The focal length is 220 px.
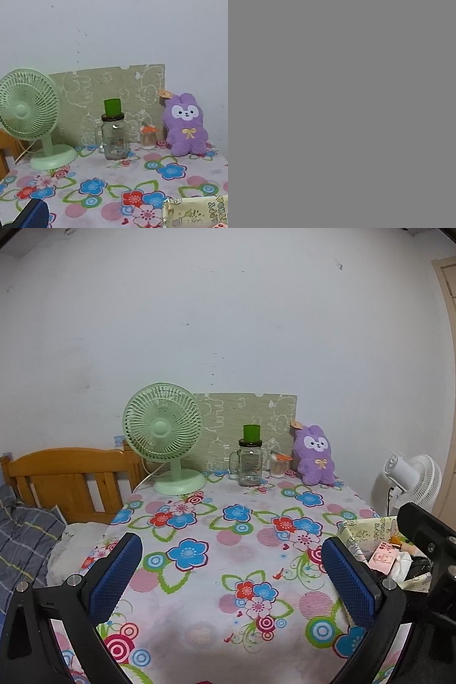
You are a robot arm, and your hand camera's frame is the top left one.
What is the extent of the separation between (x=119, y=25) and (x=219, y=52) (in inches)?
14.49

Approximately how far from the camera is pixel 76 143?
0.83 metres

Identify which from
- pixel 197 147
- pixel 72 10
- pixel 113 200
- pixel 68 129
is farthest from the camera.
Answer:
pixel 68 129

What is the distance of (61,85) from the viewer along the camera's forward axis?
786 millimetres

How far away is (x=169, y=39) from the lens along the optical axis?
0.71 m

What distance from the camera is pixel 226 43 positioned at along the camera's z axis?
2.279 feet

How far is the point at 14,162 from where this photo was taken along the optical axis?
868 millimetres

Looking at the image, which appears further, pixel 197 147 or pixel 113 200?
pixel 197 147

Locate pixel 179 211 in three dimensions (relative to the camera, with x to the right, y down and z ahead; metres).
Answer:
(0.096, 0.143, 0.287)

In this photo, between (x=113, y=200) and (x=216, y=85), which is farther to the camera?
(x=216, y=85)

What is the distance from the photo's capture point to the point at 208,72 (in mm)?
727

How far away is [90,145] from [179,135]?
35.0 centimetres

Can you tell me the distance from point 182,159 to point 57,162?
401 mm

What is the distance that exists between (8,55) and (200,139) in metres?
0.77

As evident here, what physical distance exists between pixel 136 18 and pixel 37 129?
490 mm

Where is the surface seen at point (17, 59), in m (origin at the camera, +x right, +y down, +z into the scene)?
(-0.375, -0.216, 0.770)

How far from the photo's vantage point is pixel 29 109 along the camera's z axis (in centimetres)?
57.2

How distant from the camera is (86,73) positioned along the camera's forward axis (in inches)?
30.32

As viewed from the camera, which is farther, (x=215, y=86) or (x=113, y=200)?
(x=215, y=86)

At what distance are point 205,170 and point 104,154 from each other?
31.7 cm

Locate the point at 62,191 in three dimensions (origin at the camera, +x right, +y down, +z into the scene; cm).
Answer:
(-13.7, 19.8, 53.0)

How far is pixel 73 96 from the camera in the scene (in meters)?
0.79

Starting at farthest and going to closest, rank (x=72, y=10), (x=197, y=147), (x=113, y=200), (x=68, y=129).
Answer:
(x=68, y=129), (x=72, y=10), (x=197, y=147), (x=113, y=200)
